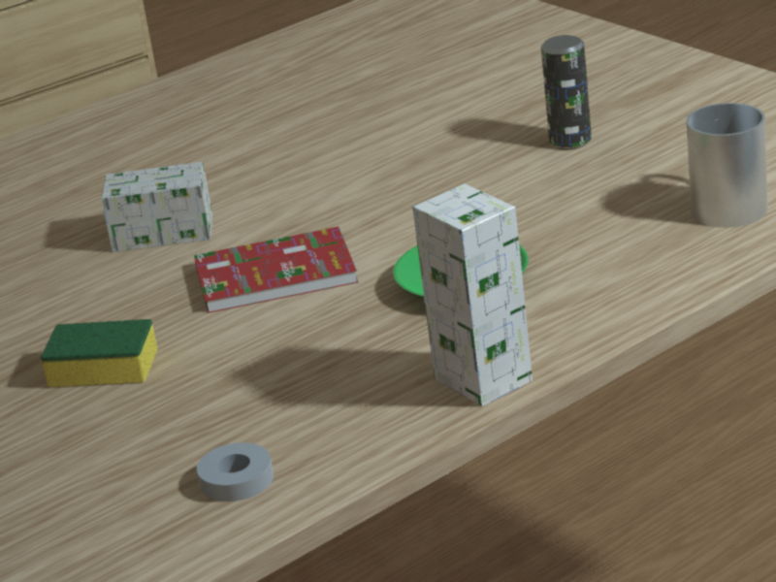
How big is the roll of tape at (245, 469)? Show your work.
Physical size ≈ 6.8 cm
Opposite edges: (199, 479), (270, 464)
Size in pixels = sqrt((270 - 199)^2 + (479 - 464)^2) = 73 px
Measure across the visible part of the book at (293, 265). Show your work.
Physical size ≈ 17.0 cm
Opposite edges: (201, 284), (349, 254)
Size in pixels = sqrt((349 - 201)^2 + (284 - 254)^2) = 151 px
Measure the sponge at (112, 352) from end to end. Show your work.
Physical size ≈ 12.2 cm
Opposite edges: (41, 356), (156, 350)
Size in pixels = sqrt((156 - 41)^2 + (356 - 350)^2) = 115 px
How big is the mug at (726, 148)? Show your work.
Physical size ≈ 14.3 cm
Opposite edges: (725, 103), (729, 227)
Size in pixels = sqrt((729 - 725)^2 + (227 - 103)^2) = 124 px
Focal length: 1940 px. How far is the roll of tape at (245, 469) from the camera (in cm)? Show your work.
Depth = focal length * physical size / size in pixels = 1940 * 6.8 / 73 = 180.7 cm
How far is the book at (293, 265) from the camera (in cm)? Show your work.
Depth = focal length * physical size / size in pixels = 1940 * 17.0 / 151 = 218.4 cm
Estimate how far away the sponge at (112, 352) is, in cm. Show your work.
Depth = focal length * physical size / size in pixels = 1940 * 12.2 / 115 = 205.8 cm
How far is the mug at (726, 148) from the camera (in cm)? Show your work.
Depth = focal length * physical size / size in pixels = 1940 * 14.3 / 124 = 223.7 cm
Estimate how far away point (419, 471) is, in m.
1.848
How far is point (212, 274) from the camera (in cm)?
219.8
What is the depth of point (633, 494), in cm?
323.4
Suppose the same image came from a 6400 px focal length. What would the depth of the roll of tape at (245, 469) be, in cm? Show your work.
Depth = focal length * physical size / size in pixels = 6400 * 6.8 / 73 = 596.2 cm
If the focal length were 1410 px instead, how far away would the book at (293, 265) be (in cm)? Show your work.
Depth = focal length * physical size / size in pixels = 1410 * 17.0 / 151 = 158.7 cm
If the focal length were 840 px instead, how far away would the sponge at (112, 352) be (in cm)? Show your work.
Depth = focal length * physical size / size in pixels = 840 * 12.2 / 115 = 89.1 cm
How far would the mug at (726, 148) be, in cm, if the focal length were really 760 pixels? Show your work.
Depth = focal length * physical size / size in pixels = 760 * 14.3 / 124 = 87.6 cm
